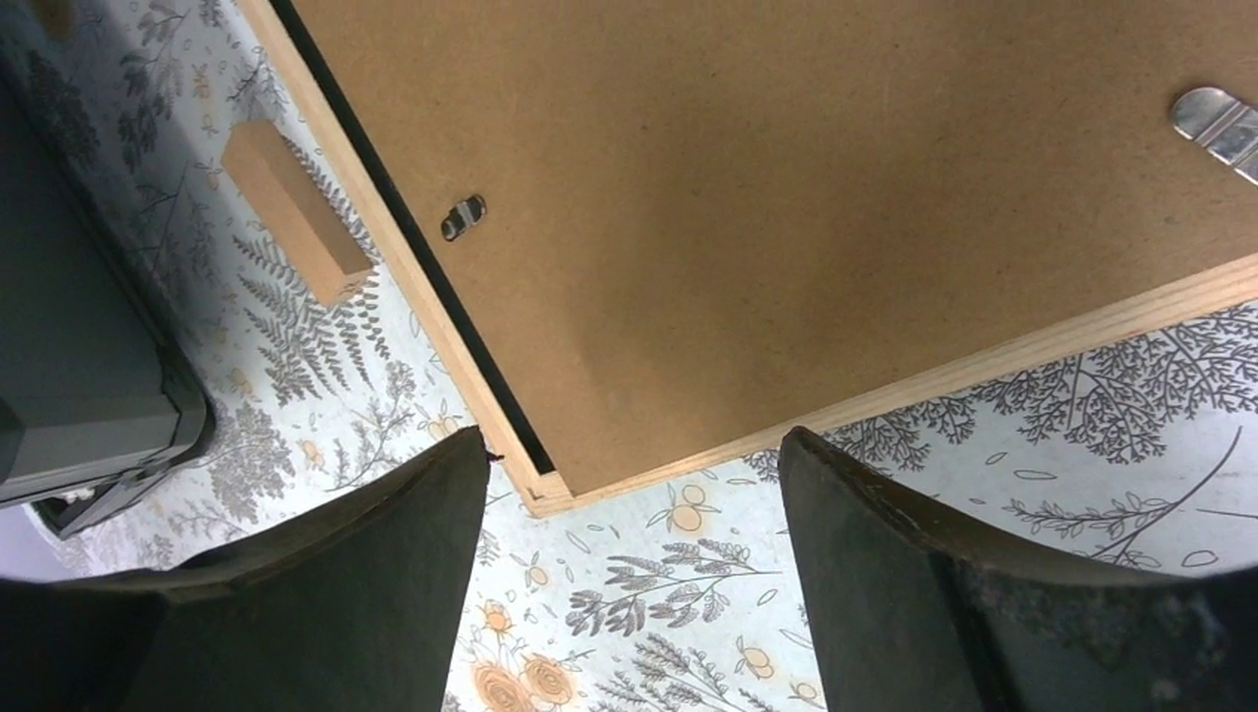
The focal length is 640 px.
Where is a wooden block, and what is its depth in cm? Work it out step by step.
Pixel: (285, 199)
Endpoints: (234, 126), (352, 292)
Size in pixels = √((352 - 234)² + (292 - 126)²) = 204 px
True size ≈ 7.8 cm
Distance = focal length × true size / size in pixels = 640 × 7.8 / 204 = 24.5 cm
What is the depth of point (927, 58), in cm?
12.4
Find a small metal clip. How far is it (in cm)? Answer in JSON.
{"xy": [1217, 122], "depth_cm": 10.7}
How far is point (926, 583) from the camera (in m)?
0.074
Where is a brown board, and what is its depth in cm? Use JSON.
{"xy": [840, 200], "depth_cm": 14.2}
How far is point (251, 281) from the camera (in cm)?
30.8
